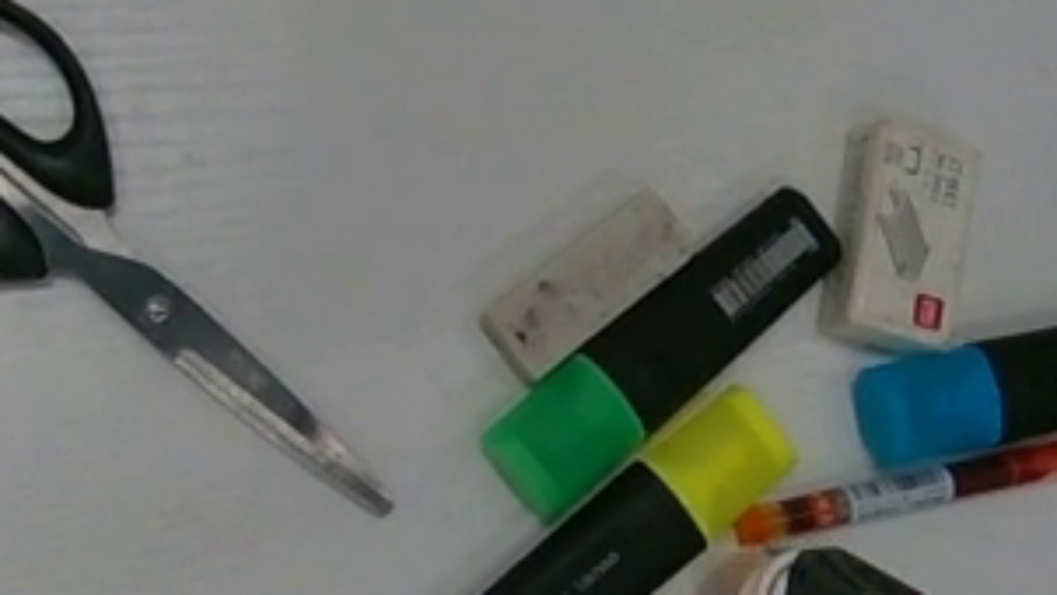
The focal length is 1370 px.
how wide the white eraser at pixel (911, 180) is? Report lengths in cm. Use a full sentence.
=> To fit around the white eraser at pixel (911, 180), the fingers should spread 3.3 cm.
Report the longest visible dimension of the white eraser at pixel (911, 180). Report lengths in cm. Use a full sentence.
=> Along its longest axis, the white eraser at pixel (911, 180) measures 5.6 cm.
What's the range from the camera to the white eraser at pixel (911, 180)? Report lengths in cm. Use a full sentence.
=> In camera coordinates, the white eraser at pixel (911, 180) has a depth of 34.3 cm.
